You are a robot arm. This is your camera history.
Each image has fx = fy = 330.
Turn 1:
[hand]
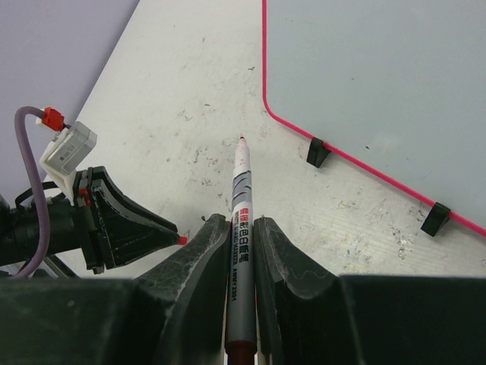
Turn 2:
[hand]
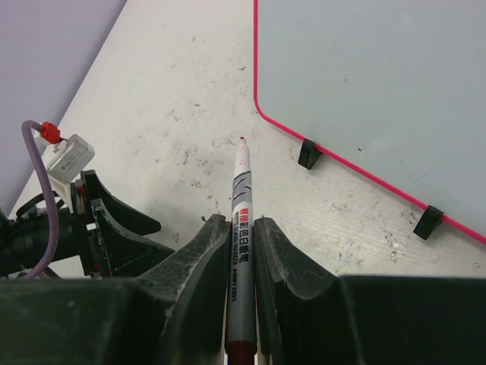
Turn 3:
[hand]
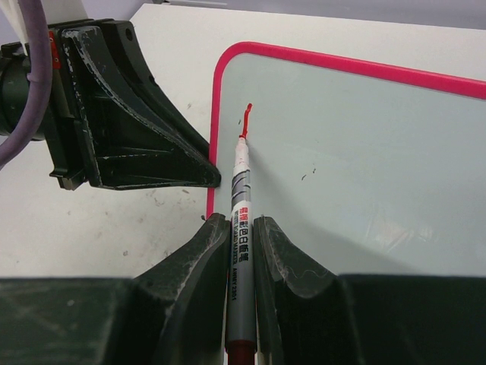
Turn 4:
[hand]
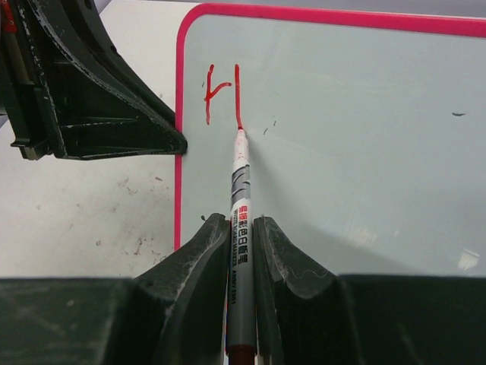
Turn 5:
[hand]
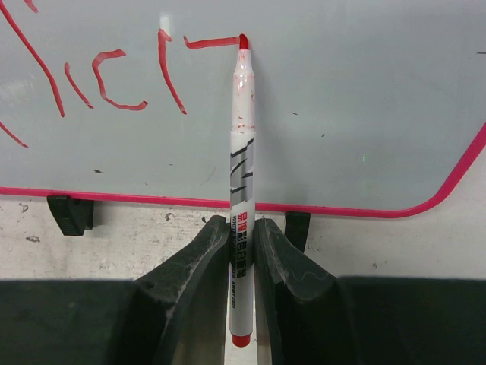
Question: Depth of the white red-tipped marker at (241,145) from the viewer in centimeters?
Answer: 12.6

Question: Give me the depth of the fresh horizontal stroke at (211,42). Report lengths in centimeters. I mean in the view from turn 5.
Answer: 12.0

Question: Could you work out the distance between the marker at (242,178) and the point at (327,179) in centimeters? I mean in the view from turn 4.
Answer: 4.3

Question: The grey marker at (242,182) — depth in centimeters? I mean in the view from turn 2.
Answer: 16.4

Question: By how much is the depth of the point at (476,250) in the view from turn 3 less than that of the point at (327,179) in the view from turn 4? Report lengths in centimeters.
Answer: 3.4

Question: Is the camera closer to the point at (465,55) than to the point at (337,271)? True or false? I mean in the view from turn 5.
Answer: True.

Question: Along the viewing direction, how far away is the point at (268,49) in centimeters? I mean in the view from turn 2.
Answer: 36.5

